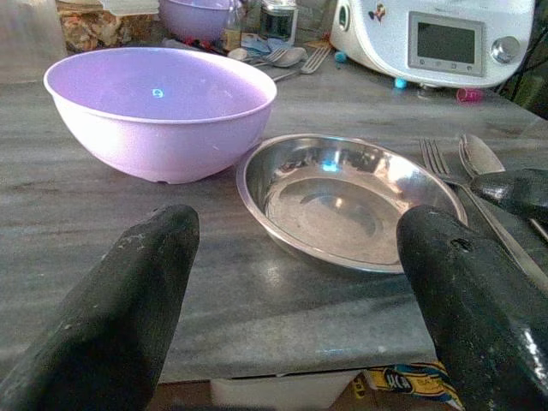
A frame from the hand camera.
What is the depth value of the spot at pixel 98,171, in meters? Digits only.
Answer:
0.233
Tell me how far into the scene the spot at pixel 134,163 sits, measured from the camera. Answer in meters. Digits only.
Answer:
0.193
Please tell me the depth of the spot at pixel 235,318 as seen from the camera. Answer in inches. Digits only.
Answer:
6.3
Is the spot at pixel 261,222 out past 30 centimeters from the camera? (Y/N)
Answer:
N
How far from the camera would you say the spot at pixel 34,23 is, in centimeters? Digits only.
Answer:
31.8
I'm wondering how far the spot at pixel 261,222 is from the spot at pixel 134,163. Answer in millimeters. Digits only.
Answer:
81
